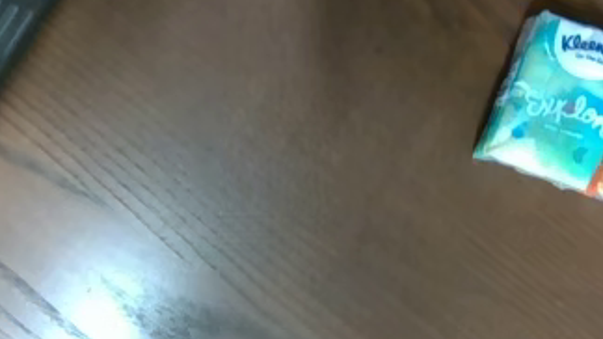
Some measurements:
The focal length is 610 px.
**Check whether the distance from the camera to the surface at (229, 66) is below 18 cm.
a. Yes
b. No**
b

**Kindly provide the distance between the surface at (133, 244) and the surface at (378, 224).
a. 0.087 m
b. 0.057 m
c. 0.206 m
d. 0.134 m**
d

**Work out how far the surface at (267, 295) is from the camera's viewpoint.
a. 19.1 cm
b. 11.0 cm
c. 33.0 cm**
c

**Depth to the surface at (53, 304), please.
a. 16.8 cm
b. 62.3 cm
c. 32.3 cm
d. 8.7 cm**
c

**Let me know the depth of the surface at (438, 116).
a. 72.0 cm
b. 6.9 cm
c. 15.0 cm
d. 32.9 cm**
d

